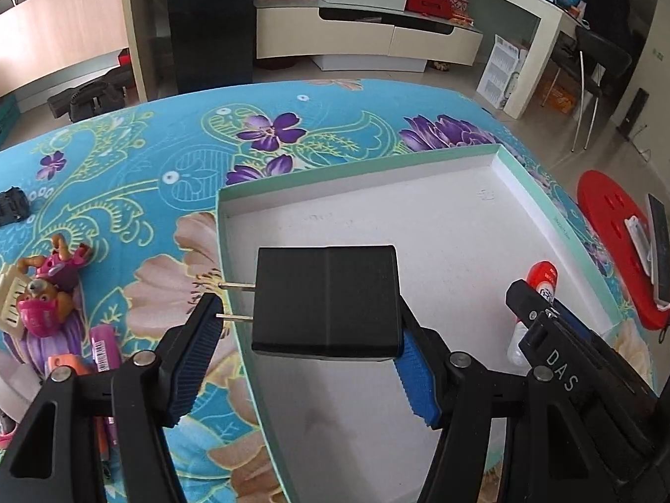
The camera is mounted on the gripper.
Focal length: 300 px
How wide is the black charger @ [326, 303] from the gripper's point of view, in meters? 0.049 m
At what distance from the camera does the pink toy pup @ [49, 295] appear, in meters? 0.152 m
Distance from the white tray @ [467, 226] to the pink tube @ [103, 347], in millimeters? 292 mm
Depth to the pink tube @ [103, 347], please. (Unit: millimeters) 150 mm
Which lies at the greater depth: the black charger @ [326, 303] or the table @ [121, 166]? The table
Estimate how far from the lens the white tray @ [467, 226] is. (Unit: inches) 9.3 in
